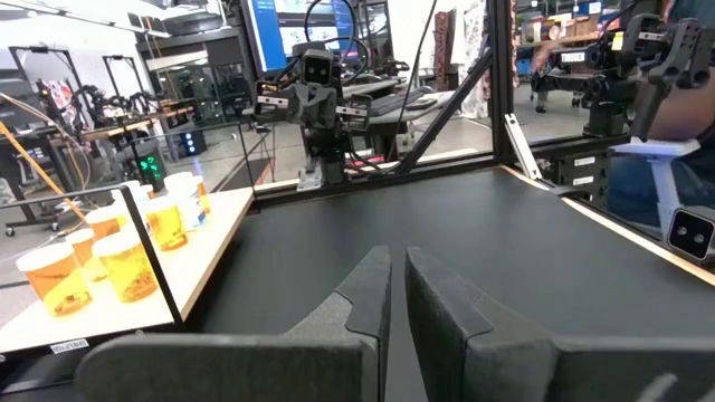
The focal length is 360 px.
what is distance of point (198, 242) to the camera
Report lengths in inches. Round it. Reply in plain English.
Measured from the camera, point (198, 242) is 20 inches away.
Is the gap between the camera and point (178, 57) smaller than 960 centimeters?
yes
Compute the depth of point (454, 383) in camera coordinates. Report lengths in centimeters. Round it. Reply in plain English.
The depth of point (454, 383) is 7 centimeters.
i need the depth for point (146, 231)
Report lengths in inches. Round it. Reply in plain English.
Measured from the camera, point (146, 231) is 12 inches away.
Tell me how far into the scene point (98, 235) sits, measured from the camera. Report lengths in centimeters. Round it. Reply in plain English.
The range from the camera to point (98, 235) is 45 centimeters.
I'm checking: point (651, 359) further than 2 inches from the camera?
no
